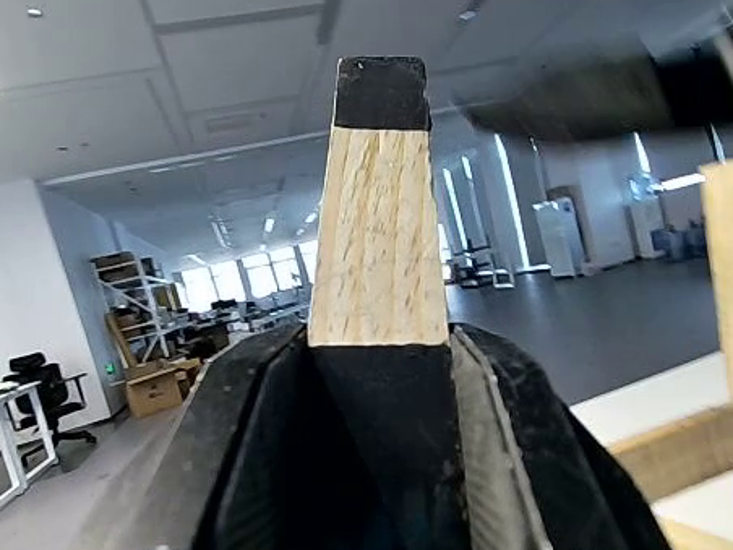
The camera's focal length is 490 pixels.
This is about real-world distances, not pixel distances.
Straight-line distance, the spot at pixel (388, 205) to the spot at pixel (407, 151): 0.7 in.
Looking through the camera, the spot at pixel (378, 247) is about 4.1 in away.
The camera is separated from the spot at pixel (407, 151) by 4.7 in.
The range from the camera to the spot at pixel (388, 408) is 3.3 in.
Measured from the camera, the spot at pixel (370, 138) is 4.8 in away.
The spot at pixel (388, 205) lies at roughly 4.4 in from the camera.
